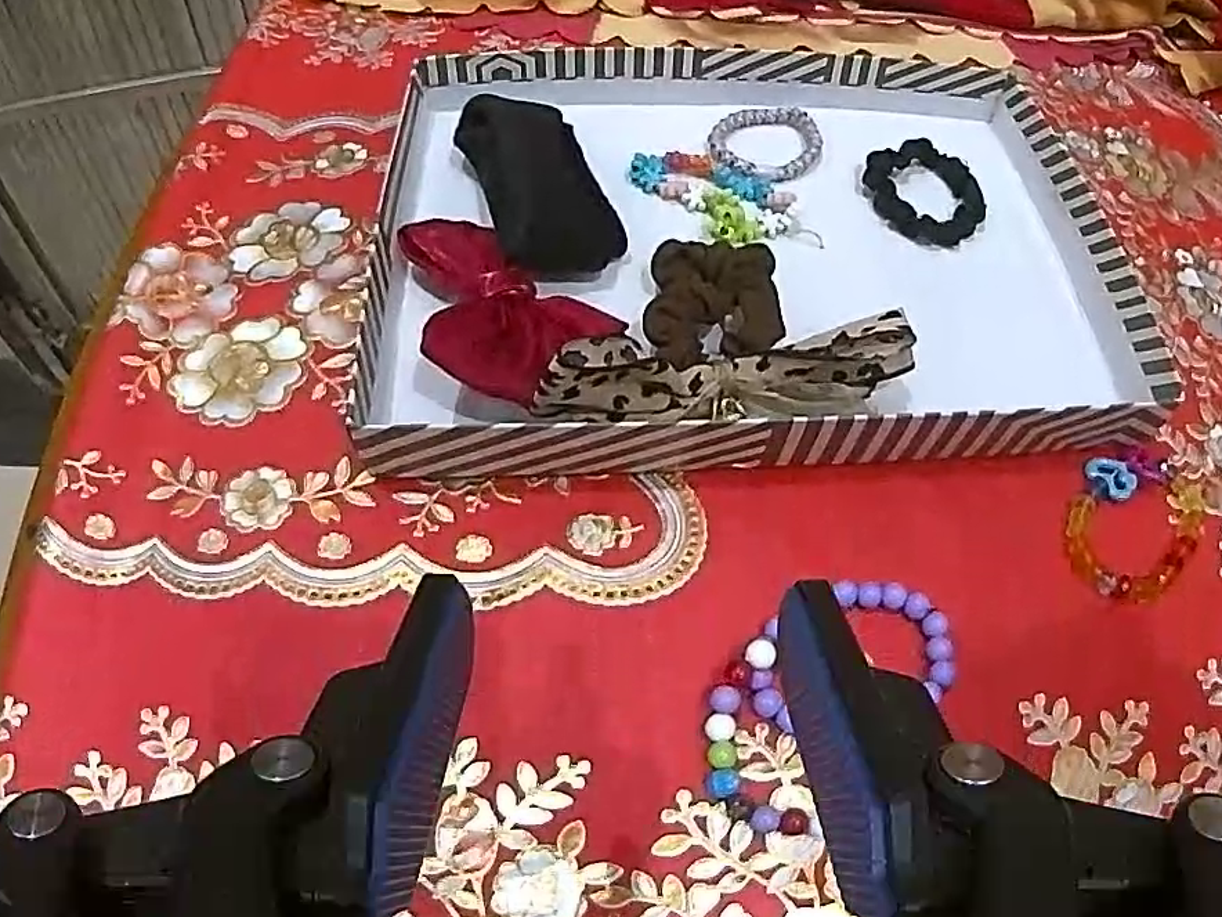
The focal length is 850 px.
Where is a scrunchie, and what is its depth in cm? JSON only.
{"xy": [704, 286], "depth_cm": 32.9}
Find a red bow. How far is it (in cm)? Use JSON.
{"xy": [505, 329], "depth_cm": 32.1}
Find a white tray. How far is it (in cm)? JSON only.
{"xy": [1042, 349], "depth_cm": 35.4}
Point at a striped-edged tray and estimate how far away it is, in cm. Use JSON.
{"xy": [459, 448], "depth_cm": 29.3}
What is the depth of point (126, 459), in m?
0.307
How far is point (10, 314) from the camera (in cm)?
111.4
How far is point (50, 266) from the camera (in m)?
1.090
